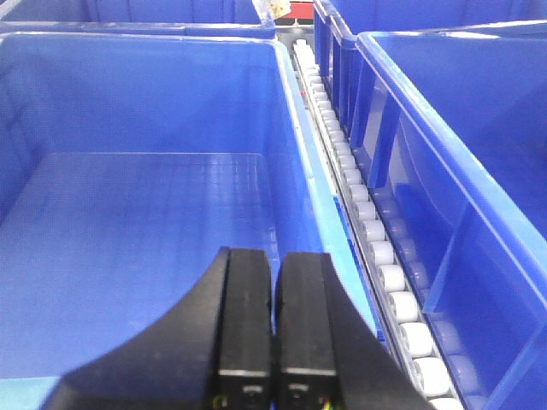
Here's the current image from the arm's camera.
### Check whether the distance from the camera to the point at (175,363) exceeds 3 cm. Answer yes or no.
Yes

